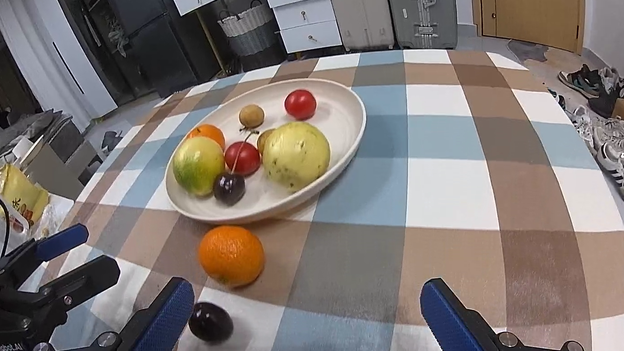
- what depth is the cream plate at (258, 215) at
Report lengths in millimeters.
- around 212 millimeters
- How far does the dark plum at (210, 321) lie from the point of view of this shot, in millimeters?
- around 167 millimeters
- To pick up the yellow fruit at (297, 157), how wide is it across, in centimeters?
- around 5.7 centimeters
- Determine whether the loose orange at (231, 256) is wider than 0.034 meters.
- yes
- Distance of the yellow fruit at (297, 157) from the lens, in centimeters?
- around 20.8 centimeters
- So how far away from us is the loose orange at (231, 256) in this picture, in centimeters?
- around 17.9 centimeters
